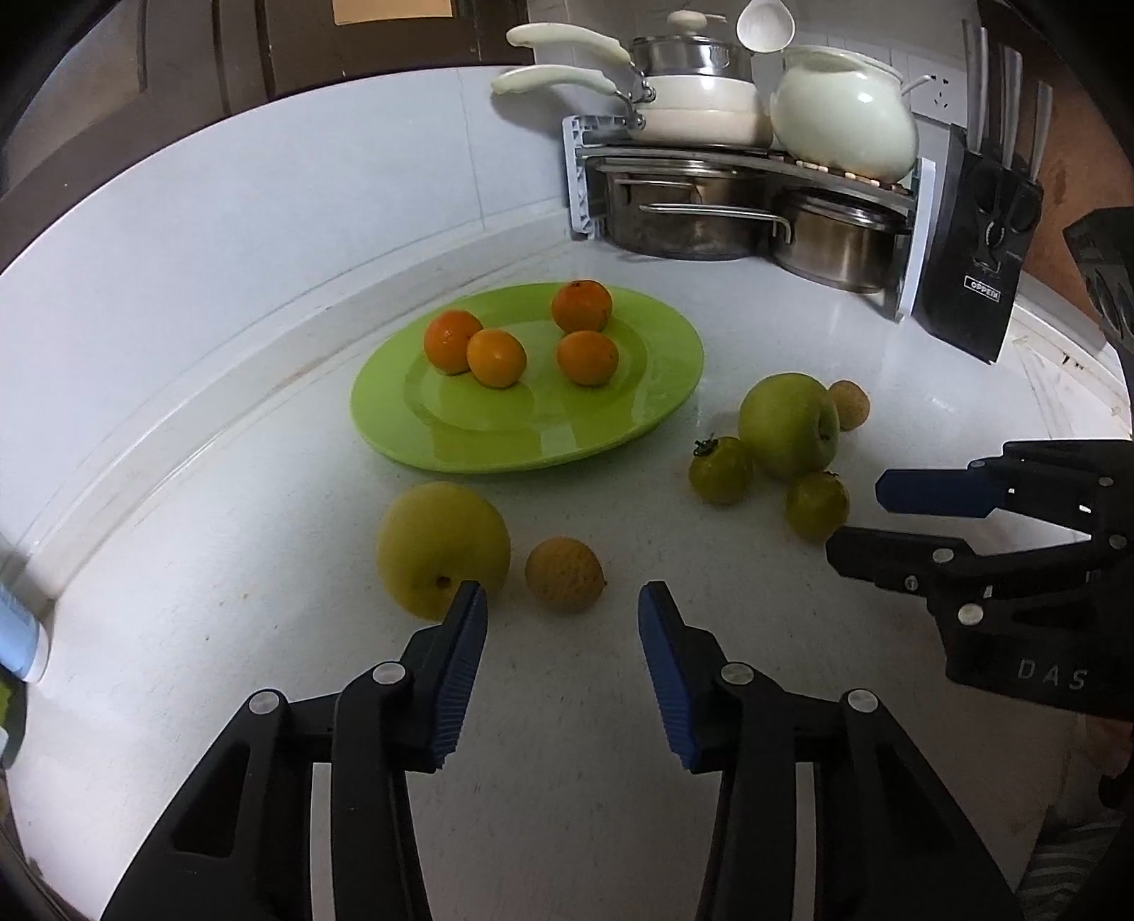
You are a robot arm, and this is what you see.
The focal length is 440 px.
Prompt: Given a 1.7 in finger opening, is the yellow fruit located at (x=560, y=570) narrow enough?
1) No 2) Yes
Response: 2)

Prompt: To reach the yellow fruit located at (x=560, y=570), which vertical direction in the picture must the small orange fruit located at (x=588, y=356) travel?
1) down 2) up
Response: 1)

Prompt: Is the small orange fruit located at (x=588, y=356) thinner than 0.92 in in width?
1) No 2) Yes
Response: 1)

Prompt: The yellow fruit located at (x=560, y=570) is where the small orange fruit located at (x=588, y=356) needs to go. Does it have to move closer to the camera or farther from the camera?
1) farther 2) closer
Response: 2)

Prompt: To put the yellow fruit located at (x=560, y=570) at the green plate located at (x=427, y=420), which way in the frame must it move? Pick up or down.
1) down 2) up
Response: 2)

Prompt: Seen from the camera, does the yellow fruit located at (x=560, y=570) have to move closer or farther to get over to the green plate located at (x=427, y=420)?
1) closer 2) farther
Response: 2)

